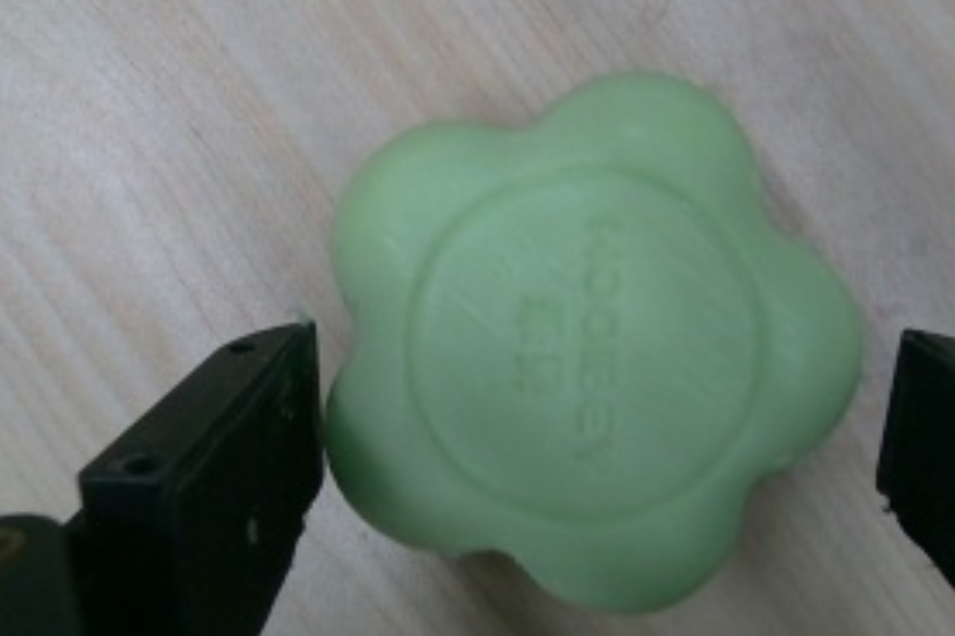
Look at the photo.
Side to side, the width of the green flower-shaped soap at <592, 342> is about 5.7 cm.
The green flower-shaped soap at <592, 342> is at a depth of 8.0 cm.
